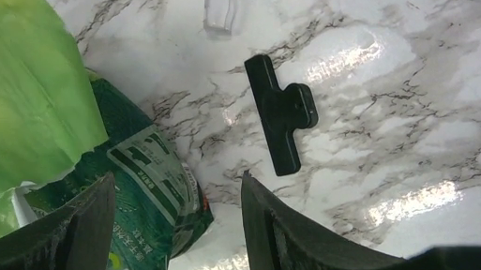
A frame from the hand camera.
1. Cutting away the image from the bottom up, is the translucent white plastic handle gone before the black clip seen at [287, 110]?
no
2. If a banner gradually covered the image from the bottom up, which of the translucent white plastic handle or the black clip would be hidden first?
the black clip
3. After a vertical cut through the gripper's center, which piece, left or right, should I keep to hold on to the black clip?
right
